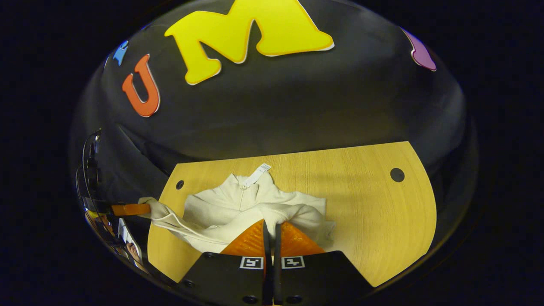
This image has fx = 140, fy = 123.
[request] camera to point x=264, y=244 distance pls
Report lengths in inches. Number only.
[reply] 3.3
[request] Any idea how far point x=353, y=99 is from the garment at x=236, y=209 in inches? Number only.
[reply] 19.0
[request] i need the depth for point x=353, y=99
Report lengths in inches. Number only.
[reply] 11.2
